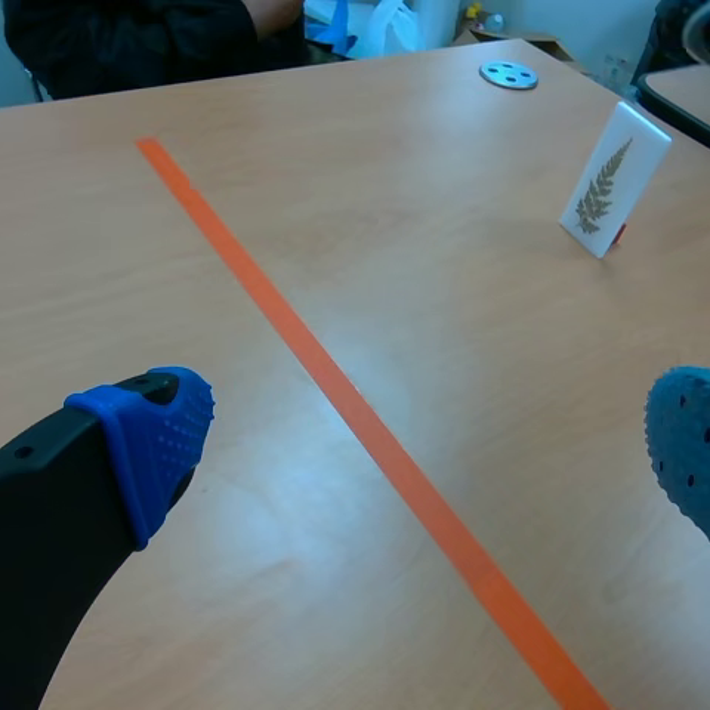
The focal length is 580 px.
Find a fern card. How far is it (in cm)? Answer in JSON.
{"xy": [630, 151], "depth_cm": 42.5}
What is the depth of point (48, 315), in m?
0.361
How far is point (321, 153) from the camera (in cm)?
52.0
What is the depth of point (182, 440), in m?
0.103
